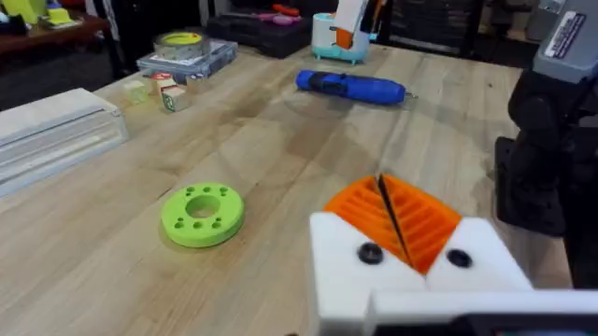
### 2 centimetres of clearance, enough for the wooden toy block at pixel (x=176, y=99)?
no

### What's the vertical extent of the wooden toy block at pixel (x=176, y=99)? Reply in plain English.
I'd say 3.1 centimetres.

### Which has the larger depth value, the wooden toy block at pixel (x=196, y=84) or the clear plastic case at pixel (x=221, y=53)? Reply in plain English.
Probably the clear plastic case.

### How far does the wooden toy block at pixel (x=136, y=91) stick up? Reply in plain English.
Its top is 3.0 centimetres up.

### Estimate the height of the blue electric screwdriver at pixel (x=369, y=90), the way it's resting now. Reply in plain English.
It stands 4.0 centimetres high.

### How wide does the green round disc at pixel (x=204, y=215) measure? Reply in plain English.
Somewhere near 8.7 centimetres.

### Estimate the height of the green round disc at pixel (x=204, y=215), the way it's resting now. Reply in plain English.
Its top is 2.0 centimetres up.

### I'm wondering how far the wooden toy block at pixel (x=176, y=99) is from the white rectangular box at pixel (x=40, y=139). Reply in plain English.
20.2 centimetres

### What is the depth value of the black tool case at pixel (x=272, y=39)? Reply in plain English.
Roughly 78.2 centimetres from the viewpoint.

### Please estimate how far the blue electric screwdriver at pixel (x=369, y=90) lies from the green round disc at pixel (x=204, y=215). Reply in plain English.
The distance is about 38.4 centimetres.

